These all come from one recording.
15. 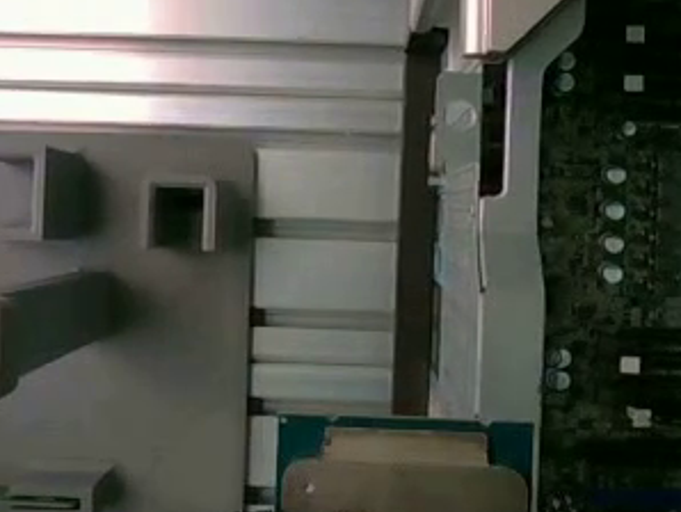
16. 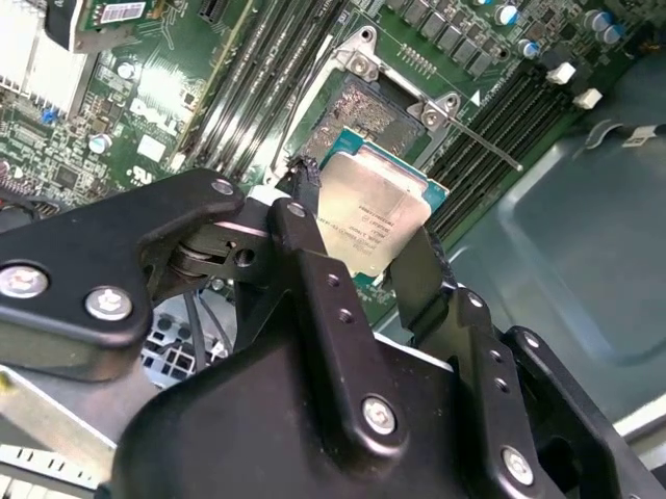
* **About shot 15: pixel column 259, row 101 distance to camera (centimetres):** 40.3
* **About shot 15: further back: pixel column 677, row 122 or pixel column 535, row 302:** pixel column 677, row 122
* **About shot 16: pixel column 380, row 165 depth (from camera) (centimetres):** 14.6
